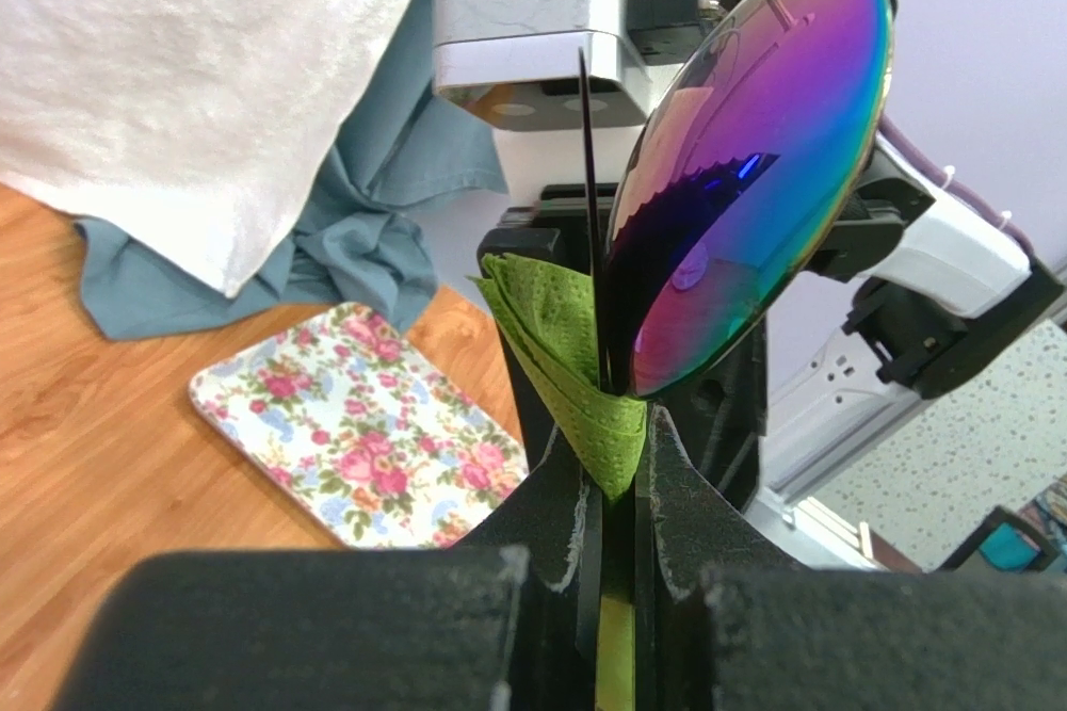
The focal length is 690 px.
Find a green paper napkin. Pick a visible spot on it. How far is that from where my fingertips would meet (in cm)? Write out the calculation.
Where the fingertips would meet: pixel (621, 422), depth ~ 14.9 cm
Green paper napkin: pixel (536, 293), depth ~ 10.3 cm
Ahead = object depth - fingertip depth = 10.3 - 14.9 = -4.6 cm
Right of the fingertips ~ -1.2 cm
Down from the fingertips ~ -2.5 cm
Total distance = sqrt(ahead**2 + right**2 + down**2) = sqrt((-4.6)**2 + (-1.2)**2 + (-2.5)**2) = 5.4 cm
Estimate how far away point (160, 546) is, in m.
0.448
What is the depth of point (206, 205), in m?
0.580
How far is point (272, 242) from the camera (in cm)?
57.9
